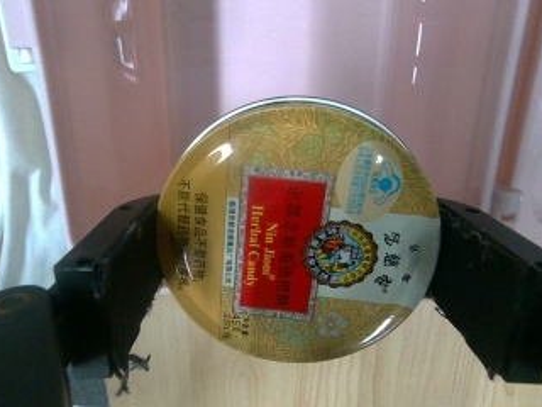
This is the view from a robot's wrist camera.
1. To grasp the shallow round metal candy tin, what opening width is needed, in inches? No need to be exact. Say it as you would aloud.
three inches
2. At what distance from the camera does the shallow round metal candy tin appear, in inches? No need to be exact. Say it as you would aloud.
three inches
